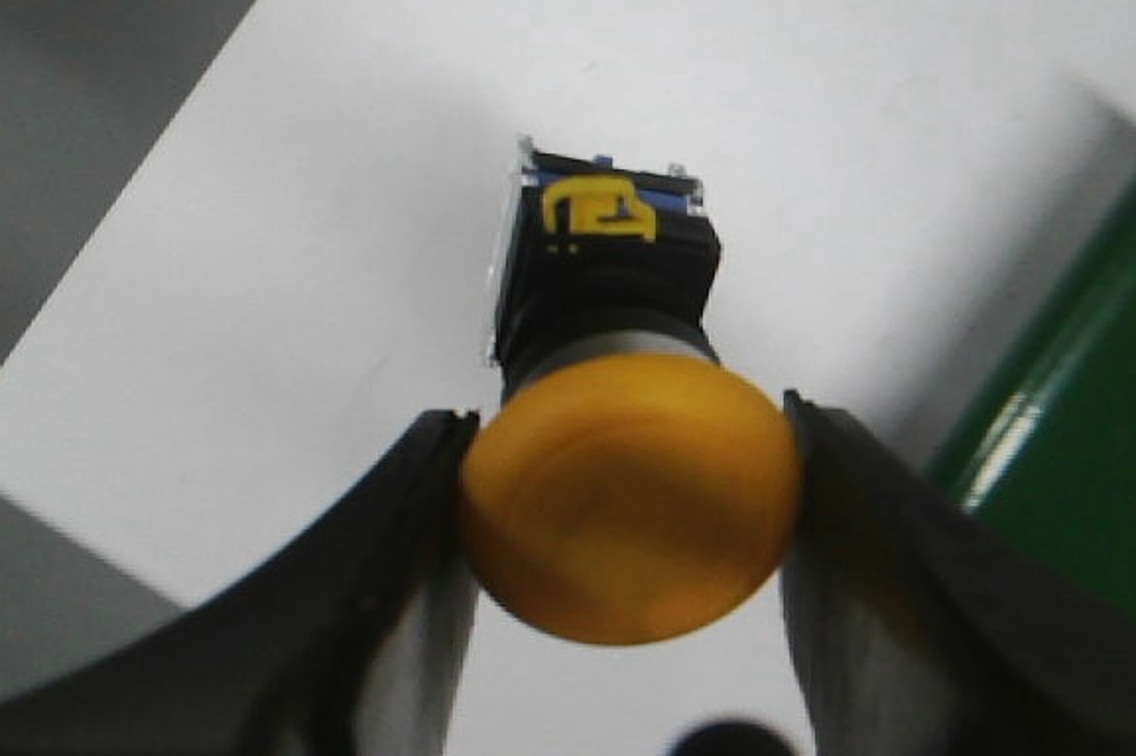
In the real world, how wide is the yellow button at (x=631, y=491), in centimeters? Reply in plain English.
The physical width of the yellow button at (x=631, y=491) comes out to 3.6 cm.
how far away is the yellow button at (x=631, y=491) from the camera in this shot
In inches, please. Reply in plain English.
From where the picture was taken, the yellow button at (x=631, y=491) is about 4.0 in away.
